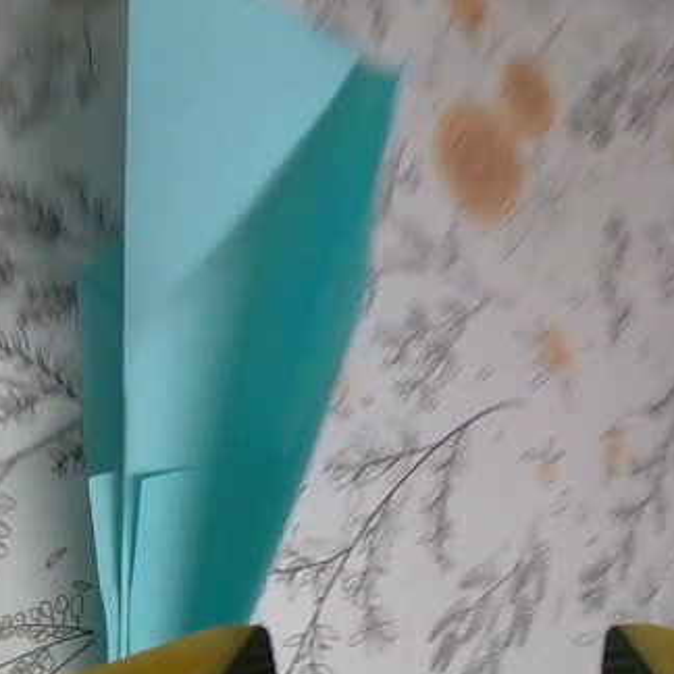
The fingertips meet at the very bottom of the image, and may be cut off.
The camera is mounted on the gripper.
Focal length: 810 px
- the plane located at 229,404 depth value: 0.182 metres
- end effector lateral offset to the plane located at 229,404: Left by 0.045 metres
